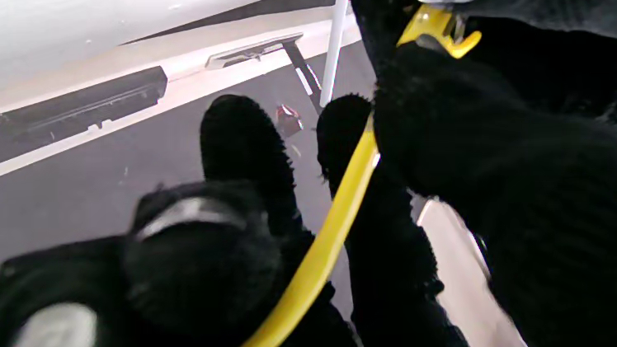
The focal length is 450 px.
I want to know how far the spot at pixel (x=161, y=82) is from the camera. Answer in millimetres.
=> The spot at pixel (x=161, y=82) sits about 643 millimetres away.
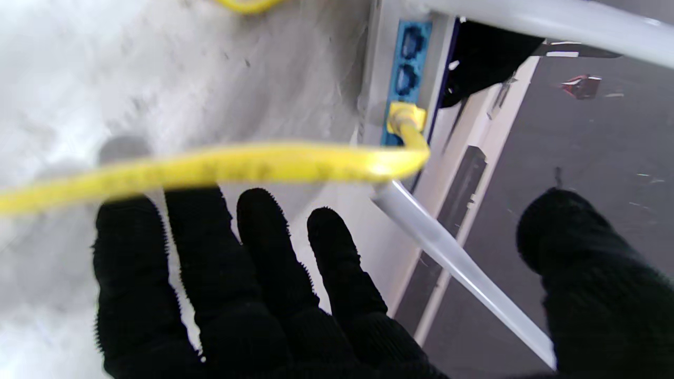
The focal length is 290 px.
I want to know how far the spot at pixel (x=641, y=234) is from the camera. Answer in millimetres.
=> The spot at pixel (x=641, y=234) sits about 425 millimetres away.
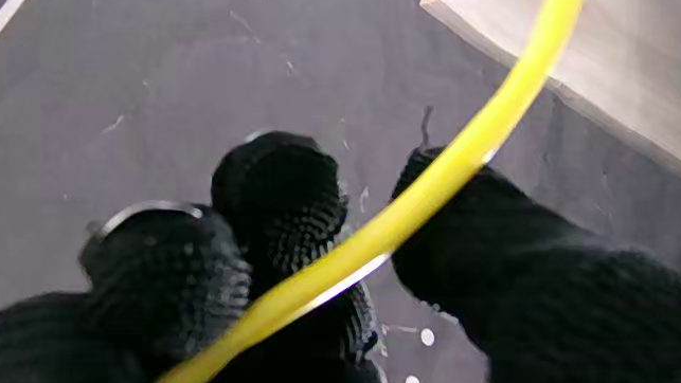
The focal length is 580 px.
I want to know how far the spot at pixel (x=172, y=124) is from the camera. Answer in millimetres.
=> The spot at pixel (x=172, y=124) sits about 624 millimetres away.
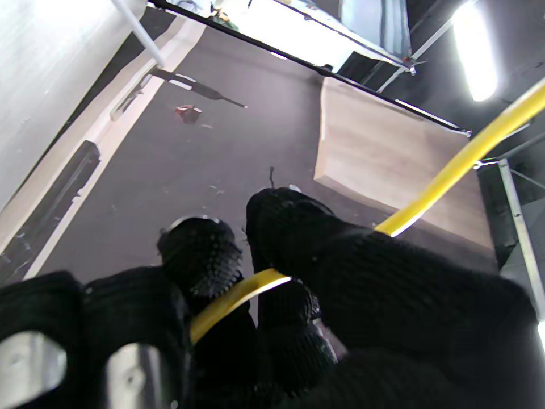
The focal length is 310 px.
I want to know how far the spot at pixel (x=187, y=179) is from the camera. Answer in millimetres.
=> The spot at pixel (x=187, y=179) sits about 635 millimetres away.
